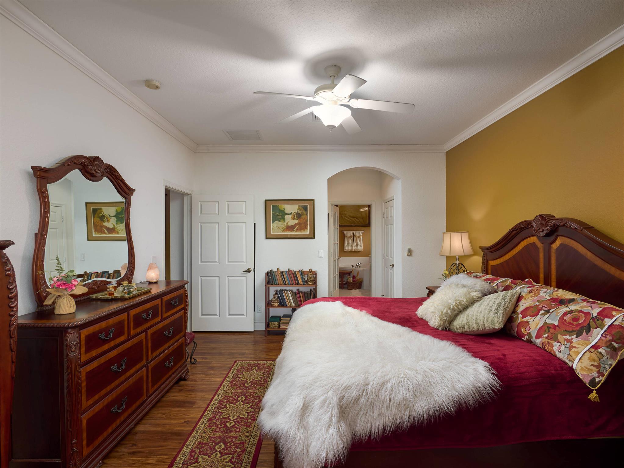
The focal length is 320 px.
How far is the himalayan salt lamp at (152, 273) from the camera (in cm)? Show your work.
Edge pixels: (152, 262), (152, 282)
Real size ≈ 19.8 cm
Size in pixels = 282 - 262 = 20 px
Distance from the camera = focal length * real size / size in pixels = 320 * 19.8 / 20 = 316.8 cm
